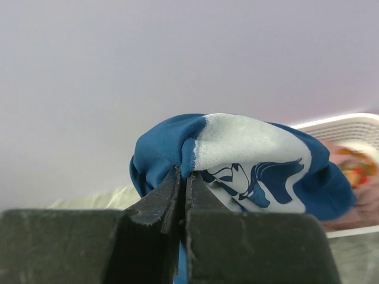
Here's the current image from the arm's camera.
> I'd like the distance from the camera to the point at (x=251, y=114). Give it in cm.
49.1 cm
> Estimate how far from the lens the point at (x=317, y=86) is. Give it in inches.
17.3 in
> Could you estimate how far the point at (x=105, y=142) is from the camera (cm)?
53.7 cm
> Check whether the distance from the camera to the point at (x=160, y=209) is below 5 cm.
no
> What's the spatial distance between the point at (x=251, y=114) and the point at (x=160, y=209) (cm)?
44.1 cm
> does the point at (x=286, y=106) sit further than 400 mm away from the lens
yes
